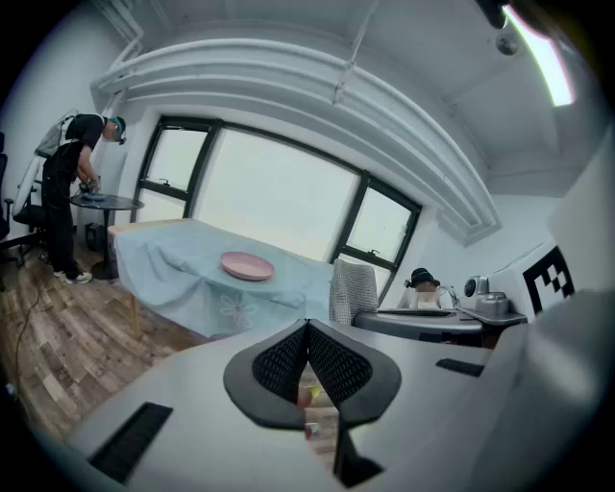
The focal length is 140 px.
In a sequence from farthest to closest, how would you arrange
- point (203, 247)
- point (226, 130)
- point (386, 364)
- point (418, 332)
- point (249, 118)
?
point (226, 130)
point (249, 118)
point (203, 247)
point (418, 332)
point (386, 364)

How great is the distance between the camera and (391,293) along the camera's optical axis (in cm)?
167.4

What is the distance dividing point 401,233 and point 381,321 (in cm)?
197.0

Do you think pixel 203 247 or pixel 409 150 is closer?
pixel 203 247

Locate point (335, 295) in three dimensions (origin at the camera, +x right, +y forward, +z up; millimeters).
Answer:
(25, 127, -44)

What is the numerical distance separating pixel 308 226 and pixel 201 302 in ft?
4.072

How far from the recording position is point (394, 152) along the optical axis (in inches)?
44.39

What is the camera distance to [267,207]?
57.07 inches

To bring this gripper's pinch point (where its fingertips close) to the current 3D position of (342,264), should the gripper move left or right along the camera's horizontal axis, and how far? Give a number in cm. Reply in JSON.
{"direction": "right", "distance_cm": 2.7}

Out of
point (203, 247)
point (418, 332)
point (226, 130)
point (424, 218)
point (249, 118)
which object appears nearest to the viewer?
point (418, 332)

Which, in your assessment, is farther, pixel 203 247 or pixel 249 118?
pixel 249 118

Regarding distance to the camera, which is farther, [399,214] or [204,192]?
[399,214]

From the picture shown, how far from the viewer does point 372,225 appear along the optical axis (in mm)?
1611

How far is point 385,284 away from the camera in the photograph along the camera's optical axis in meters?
1.776

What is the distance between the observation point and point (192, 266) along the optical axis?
1.469 feet

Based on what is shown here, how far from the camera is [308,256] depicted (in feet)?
5.280

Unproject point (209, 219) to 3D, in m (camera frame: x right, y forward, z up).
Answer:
(-1.069, 1.394, 0.304)

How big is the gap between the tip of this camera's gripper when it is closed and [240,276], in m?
0.483

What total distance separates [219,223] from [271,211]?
585mm

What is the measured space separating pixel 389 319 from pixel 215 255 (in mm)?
703

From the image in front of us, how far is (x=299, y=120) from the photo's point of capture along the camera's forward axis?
3.321ft

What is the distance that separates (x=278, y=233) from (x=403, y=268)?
1.566 metres

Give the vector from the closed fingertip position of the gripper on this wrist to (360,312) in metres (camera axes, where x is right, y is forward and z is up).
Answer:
(0.039, 0.010, -0.005)

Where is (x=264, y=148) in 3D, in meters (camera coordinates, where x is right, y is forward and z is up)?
(-0.459, 1.328, 1.047)

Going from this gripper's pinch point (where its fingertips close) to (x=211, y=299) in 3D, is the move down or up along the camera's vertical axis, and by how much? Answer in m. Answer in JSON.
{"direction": "down", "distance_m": 0.135}

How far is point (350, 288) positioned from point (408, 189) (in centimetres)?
176.0

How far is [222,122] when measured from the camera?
1.145 m
